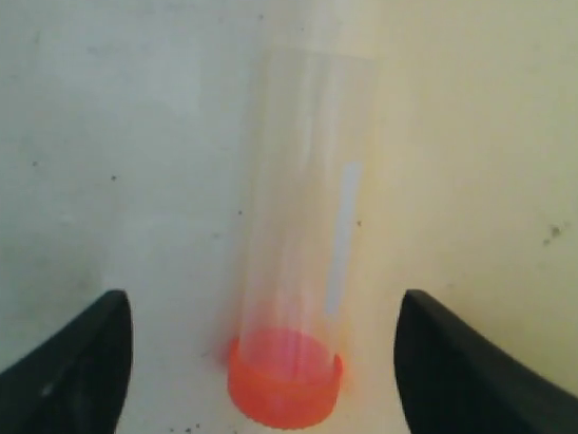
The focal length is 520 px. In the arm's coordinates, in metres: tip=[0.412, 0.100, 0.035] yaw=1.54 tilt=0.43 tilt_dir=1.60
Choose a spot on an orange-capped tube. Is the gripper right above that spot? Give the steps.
Orange-capped tube: pixel (303, 202)
Going straight down, the gripper lands at: (212, 258)
Gap right in the image ≈ 0.030 m
Gap up in the image ≈ 0.013 m
Image right, in the arm's axes = (cos(yaw), sin(yaw)) = (cos(1.54), sin(1.54)) = (0.031, 1.000)
Image up, in the arm's axes = (-sin(yaw), cos(yaw)) = (-1.000, 0.031)
Move = gap right · image right + gap up · image up = 0.030 · (0.031, 1.000) + 0.013 · (-1.000, 0.031) = (-0.012, 0.030) m
New position = tip + move = (0.412, 0.100) + (-0.012, 0.030) = (0.400, 0.130) m
Distance to move = √((-0.012)² + 0.030²) = 0.032 m
Lined up (within 0.02 m)? 0.032 ≥ 0.02, so no
